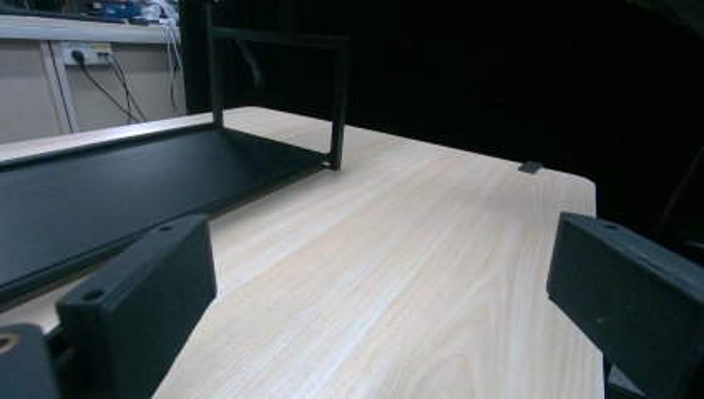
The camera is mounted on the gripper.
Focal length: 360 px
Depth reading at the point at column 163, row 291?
about 7 cm

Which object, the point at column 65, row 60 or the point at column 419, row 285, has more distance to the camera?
the point at column 65, row 60

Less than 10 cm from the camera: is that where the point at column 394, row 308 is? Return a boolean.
false

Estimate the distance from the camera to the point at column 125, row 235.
about 24 cm

